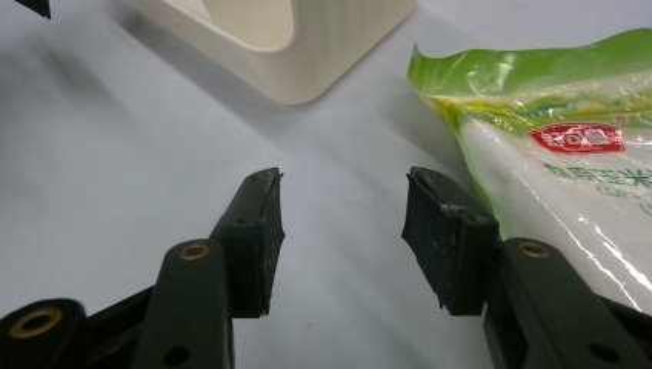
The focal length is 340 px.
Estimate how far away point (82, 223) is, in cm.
18.9
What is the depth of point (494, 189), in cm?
12.7
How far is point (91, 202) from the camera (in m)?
0.196
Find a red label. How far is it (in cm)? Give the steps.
Location: (569, 139)
Opposite edges: (534, 138), (622, 138)
Size in the image = 622 - 534 = 88 px
Physical size ~ 3.8 cm
Distance from the camera = focal length * physical size / size in the image = 340 * 3.8 / 88 = 14.7 cm
